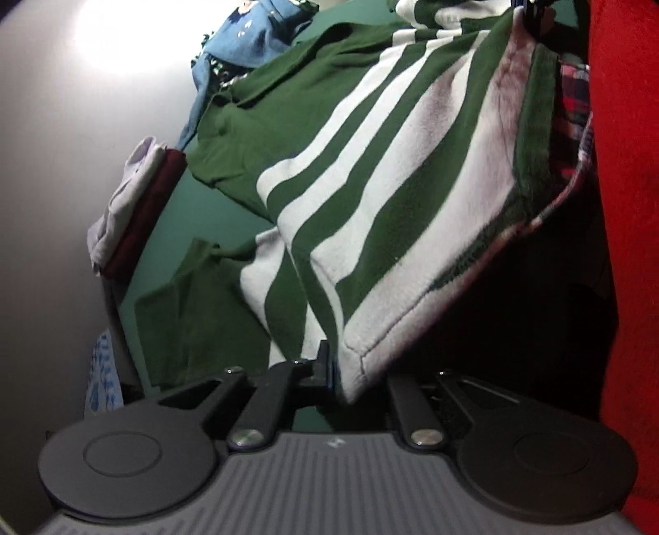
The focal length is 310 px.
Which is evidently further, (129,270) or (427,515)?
(129,270)

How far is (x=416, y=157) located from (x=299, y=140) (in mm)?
179

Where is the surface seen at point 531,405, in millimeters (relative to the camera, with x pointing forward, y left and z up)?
(65, -51, -35)

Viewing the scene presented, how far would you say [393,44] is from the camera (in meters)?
0.276

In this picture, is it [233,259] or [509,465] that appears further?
[233,259]

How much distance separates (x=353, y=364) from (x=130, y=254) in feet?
1.746

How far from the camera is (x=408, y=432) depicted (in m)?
0.062

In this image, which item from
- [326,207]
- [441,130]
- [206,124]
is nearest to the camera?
[441,130]

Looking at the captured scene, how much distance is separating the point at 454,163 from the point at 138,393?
0.782 meters

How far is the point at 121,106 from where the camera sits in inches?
20.10

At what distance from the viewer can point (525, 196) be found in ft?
0.388

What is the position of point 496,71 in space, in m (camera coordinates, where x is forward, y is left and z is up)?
(0.145, -0.100, 0.130)

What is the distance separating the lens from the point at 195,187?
0.433m

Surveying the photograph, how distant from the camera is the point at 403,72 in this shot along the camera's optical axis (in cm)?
22.9

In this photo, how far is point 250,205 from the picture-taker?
0.306m

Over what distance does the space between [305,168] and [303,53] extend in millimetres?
286

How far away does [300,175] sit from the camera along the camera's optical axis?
0.786 feet

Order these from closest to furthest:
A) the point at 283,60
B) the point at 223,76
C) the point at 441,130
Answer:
the point at 441,130
the point at 283,60
the point at 223,76

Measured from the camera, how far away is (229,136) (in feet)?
1.373

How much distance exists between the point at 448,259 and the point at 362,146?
126 mm

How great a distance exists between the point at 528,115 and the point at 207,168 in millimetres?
425

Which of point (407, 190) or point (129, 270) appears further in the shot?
point (129, 270)

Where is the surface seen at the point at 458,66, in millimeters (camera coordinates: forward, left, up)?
(184, -92, 161)
